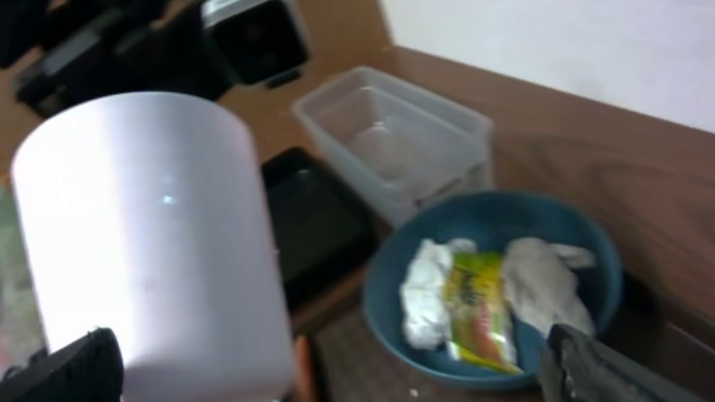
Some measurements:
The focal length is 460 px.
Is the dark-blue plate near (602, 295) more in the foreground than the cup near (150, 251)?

No

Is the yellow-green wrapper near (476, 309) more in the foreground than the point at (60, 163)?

No

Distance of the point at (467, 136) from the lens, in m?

Around 0.521 m.

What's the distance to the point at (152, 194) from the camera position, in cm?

Depth: 11.6 cm.

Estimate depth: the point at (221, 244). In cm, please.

The depth is 12.3 cm.

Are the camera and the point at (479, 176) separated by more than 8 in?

Yes

